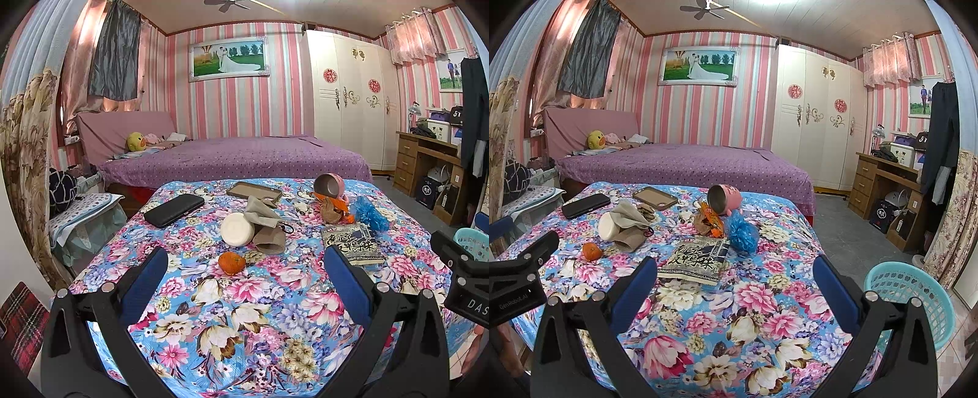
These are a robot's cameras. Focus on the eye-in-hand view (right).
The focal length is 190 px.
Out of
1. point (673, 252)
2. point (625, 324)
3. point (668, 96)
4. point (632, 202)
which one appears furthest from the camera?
point (668, 96)

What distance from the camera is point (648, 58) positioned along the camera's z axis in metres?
2.367

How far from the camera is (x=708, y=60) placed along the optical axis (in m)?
2.473

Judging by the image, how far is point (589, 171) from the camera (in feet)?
3.596

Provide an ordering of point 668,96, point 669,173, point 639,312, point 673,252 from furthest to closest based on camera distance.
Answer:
point 668,96
point 669,173
point 673,252
point 639,312

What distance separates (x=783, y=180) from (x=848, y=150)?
203.5 cm

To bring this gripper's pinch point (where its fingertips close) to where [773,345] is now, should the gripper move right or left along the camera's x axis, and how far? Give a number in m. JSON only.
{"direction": "right", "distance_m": 0.045}

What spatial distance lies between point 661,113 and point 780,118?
6.384 ft

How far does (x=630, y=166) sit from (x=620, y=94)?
2.094 m

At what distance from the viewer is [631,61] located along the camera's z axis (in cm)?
217.4

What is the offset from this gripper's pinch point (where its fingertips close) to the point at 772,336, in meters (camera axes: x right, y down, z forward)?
(0.045, 0.127, 0.053)

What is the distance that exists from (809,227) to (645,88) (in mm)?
3379

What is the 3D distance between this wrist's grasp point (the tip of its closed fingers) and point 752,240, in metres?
0.187

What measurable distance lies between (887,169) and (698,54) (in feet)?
10.577

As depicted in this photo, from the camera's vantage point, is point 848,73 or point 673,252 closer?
point 673,252

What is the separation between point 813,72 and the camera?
206.5 cm

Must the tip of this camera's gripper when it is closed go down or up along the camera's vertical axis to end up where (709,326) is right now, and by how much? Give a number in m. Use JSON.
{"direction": "down", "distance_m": 0.114}

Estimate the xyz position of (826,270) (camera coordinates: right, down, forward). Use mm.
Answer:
(51, 38, 90)

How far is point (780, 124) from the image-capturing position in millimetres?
2324

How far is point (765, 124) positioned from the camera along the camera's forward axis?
114.15 inches

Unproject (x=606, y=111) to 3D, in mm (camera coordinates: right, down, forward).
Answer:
(-1718, -1202, 1907)

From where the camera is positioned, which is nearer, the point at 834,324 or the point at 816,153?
the point at 834,324

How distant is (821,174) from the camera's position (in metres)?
2.574

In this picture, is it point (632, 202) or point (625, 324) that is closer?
point (625, 324)

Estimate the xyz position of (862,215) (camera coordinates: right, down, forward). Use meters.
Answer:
(1.532, 0.170, 1.855)

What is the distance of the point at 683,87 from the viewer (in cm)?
263.7

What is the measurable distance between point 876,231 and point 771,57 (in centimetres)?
300.3
